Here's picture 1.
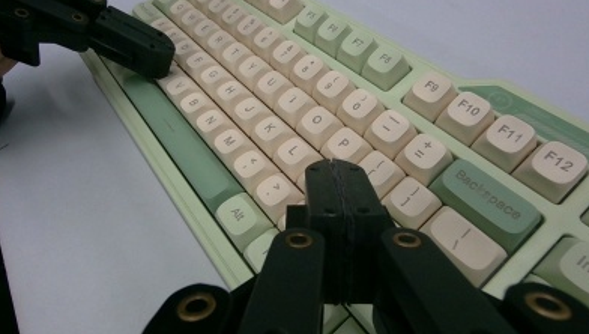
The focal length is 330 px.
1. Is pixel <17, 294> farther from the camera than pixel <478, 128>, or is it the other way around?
The more distant is pixel <17, 294>.
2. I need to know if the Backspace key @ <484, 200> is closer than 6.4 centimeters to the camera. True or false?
False.
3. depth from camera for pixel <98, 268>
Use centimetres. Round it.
The camera is 17 centimeters from pixel <98, 268>.
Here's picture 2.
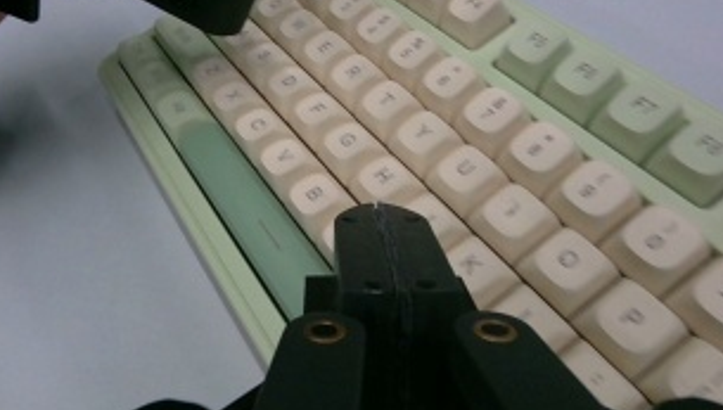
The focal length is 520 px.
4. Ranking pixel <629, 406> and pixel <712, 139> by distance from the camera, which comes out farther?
Pixel <712, 139> lies farther out.
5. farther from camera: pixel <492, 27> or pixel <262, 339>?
Pixel <492, 27> is the farther one.
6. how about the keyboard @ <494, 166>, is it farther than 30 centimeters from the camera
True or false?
False.
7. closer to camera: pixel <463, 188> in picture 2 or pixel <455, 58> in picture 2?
Going with pixel <463, 188> in picture 2.
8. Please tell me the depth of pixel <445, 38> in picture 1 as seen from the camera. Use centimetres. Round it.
21 centimeters, roughly.
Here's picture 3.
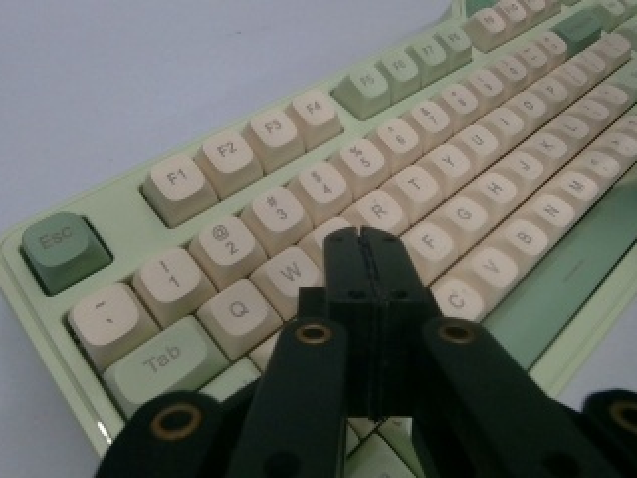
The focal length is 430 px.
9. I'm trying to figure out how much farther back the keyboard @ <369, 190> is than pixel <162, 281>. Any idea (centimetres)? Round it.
3 centimeters, approximately.
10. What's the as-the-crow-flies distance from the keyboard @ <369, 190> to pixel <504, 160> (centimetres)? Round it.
My estimate is 6 centimeters.
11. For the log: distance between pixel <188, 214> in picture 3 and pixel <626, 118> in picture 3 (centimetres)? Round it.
The distance is about 20 centimeters.
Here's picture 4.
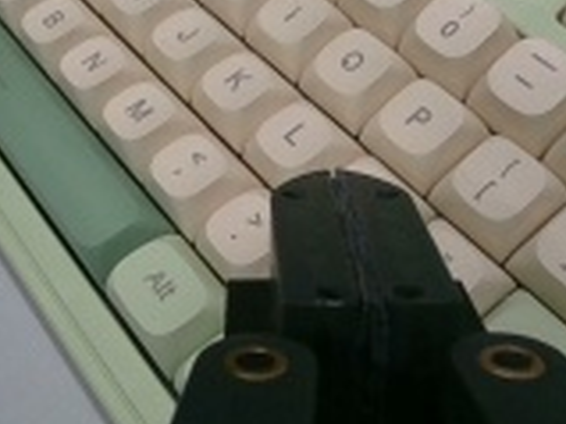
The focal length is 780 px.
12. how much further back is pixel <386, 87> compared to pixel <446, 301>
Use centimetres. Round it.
About 7 centimeters.
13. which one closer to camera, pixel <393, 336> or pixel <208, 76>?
Should be pixel <393, 336>.
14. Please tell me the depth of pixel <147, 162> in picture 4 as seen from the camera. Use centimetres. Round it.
Estimated at 15 centimeters.
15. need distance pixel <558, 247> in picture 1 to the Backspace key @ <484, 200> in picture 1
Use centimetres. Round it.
The distance is about 3 centimeters.
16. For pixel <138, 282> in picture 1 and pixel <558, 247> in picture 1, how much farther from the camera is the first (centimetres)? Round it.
Just about 5 centimeters.
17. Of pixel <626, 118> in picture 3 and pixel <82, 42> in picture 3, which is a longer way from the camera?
Pixel <82, 42> in picture 3, I'd say.
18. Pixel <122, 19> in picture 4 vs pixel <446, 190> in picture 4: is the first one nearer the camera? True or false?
False.
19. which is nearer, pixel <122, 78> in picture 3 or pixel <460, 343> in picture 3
The closer one is pixel <460, 343> in picture 3.
